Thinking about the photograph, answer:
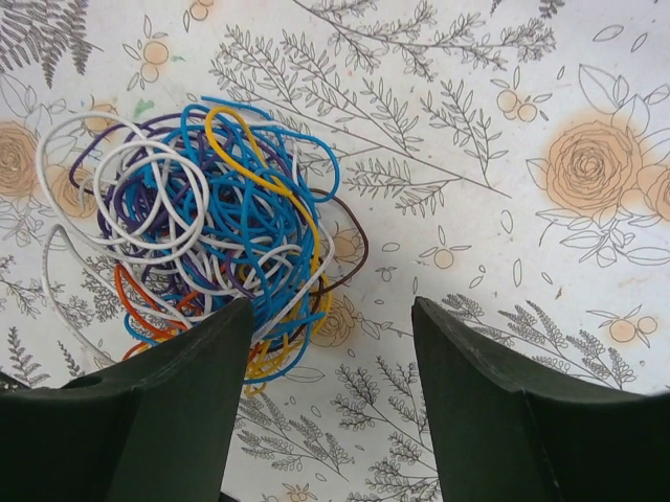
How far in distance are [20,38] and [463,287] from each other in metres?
0.255

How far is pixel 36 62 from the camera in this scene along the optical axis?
0.208 m

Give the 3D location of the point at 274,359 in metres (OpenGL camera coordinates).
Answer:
(-0.030, -0.052, -0.206)

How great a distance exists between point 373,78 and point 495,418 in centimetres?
16.2

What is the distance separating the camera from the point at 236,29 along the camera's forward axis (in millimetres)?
195

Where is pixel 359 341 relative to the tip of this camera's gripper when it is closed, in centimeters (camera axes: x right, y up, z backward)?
(1.3, -2.4, -5.6)

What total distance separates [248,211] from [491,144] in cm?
11.4

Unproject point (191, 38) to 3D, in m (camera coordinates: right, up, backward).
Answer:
(-0.070, 0.106, -0.198)

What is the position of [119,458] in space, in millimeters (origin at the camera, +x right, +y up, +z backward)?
(-32, -30, -60)

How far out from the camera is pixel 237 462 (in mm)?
220

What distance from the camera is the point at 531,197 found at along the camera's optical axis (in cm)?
18.8

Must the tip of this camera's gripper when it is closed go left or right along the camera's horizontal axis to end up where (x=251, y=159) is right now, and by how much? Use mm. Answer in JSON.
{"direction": "left", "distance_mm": 33}

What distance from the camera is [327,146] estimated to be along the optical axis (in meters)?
0.195

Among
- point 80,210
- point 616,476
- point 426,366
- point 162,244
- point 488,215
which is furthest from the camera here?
point 80,210

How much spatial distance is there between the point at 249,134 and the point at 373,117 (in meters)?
0.058

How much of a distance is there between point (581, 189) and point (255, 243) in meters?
0.147

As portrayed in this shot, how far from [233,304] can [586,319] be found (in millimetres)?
162

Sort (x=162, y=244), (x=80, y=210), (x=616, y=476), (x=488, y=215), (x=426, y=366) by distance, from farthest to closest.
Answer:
(x=80, y=210) > (x=488, y=215) > (x=162, y=244) > (x=426, y=366) > (x=616, y=476)

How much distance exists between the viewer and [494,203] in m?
0.190

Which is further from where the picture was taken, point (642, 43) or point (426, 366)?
point (642, 43)

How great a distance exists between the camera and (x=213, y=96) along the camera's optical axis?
7.86 inches

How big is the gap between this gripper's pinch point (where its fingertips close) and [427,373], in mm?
41

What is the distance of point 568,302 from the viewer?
0.627 feet

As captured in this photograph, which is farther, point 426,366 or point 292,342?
point 292,342

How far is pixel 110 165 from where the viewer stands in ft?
0.686

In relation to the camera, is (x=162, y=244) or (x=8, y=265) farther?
(x=8, y=265)

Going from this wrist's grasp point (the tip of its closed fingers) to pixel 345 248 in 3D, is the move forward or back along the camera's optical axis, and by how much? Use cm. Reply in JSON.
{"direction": "forward", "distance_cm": 5.1}
